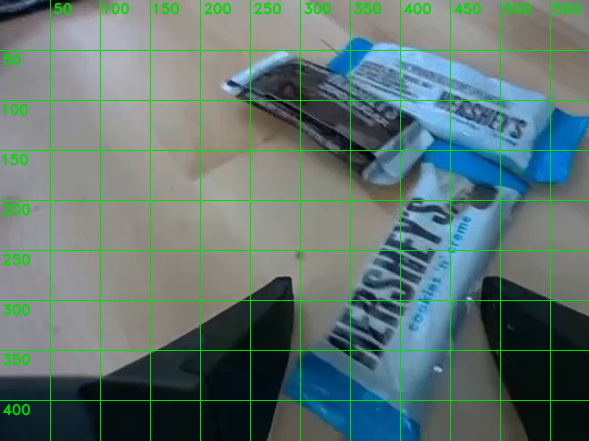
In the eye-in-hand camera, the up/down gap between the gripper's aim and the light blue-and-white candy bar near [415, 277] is 6 mm up.
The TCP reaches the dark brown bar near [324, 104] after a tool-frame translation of 20 mm to the left, 47 mm up and 43 mm forward.
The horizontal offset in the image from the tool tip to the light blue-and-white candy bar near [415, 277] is 6 mm to the right.
